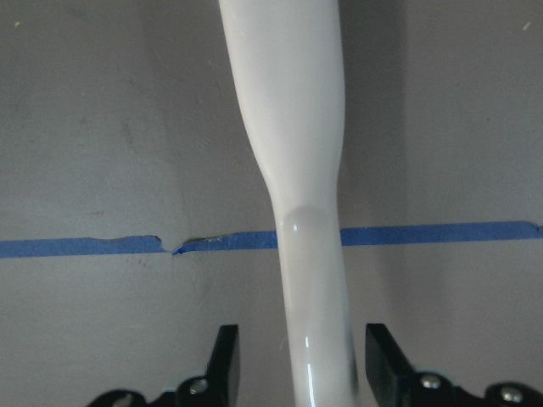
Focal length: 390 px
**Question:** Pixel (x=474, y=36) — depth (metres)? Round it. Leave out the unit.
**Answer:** 0.17

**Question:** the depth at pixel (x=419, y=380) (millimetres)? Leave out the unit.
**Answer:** 112

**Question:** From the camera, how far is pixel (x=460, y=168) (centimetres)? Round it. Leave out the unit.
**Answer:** 19

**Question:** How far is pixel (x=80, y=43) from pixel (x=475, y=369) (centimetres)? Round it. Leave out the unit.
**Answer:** 27

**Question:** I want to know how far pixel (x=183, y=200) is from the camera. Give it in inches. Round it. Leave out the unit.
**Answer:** 8

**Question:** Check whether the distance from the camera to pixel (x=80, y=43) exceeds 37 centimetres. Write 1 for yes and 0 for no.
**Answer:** 0

